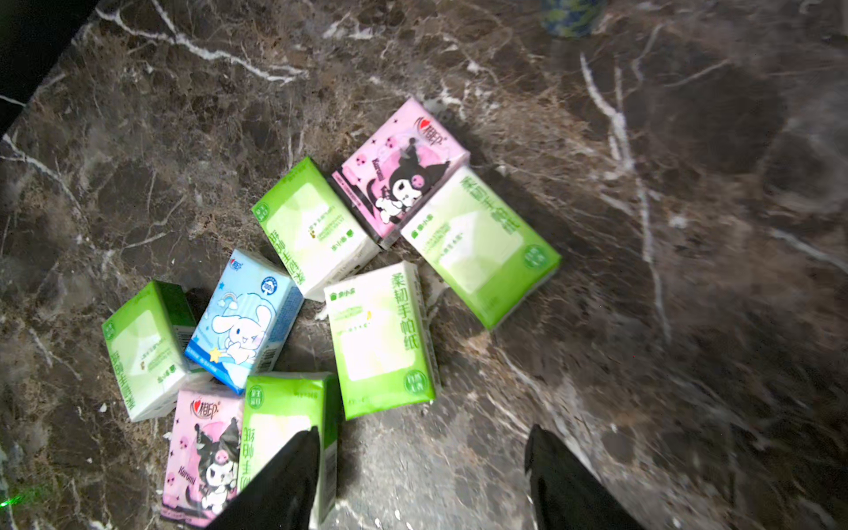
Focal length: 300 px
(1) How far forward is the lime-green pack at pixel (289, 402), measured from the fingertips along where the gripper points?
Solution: About 59 millimetres.
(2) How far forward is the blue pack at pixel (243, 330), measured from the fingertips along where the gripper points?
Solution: About 88 millimetres.
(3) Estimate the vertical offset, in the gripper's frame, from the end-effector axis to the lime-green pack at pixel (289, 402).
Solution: The up/down offset of the lime-green pack at pixel (289, 402) from the tool axis, in gripper coordinates, is 51 millimetres down.
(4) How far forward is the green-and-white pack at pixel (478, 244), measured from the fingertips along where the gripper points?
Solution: About 85 millimetres.
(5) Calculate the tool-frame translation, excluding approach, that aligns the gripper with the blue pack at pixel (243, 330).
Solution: To line the gripper up with the blue pack at pixel (243, 330) in its own frame, it should move 112 millimetres to the left and 25 millimetres down.
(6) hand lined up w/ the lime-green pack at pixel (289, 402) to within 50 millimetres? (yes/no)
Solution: no
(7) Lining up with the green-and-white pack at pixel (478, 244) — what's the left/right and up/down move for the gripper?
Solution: Move 30 millimetres to the right and 29 millimetres up to align with the green-and-white pack at pixel (478, 244).
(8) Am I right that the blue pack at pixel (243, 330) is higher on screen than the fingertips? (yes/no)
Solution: Yes.
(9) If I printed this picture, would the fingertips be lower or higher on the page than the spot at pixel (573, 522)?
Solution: In the picture, the fingertips appear higher than the spot at pixel (573, 522).
